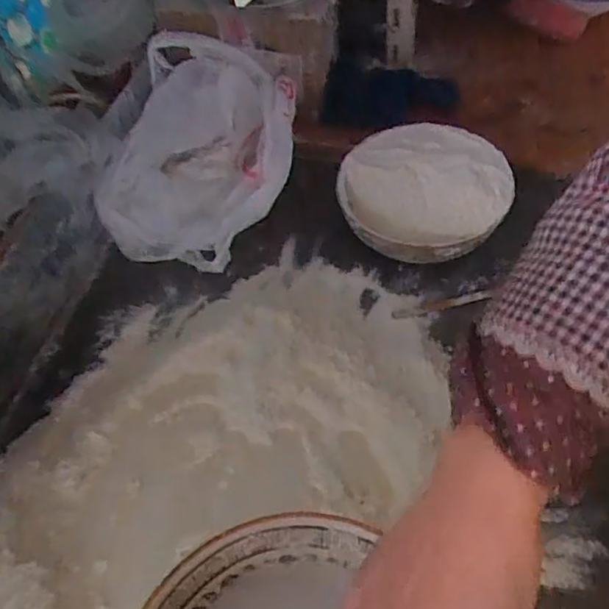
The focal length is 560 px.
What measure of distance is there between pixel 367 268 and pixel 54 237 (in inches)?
13.18

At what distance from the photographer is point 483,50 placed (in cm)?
82.0

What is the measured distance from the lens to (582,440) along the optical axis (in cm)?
26.4

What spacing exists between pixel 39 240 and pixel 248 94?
1.022ft

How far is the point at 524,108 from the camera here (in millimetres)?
749

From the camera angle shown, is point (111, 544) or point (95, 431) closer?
point (111, 544)

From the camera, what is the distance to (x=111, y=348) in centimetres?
58.2

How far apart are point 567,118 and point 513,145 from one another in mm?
102

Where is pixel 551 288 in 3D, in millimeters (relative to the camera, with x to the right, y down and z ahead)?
(126, -8, 285)

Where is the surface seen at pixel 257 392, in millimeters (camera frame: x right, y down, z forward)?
(-45, 83, 525)

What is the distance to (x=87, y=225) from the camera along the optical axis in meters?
0.613

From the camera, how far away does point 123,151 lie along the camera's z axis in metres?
0.623

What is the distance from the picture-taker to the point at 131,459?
1.655 feet

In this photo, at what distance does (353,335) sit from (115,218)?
0.946ft

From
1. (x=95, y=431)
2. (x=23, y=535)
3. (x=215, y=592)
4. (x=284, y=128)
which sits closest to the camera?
(x=215, y=592)

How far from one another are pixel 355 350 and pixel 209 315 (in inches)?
6.35

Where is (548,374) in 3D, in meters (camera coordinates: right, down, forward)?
(0.117, 0.034, 0.268)

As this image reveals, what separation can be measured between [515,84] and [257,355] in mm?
550

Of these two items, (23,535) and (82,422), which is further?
(82,422)

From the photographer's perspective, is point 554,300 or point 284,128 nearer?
point 554,300

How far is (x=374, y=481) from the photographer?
1.563ft

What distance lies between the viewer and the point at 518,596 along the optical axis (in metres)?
0.256

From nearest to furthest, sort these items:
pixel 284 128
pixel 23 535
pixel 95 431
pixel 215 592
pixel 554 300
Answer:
pixel 554 300 → pixel 215 592 → pixel 23 535 → pixel 95 431 → pixel 284 128
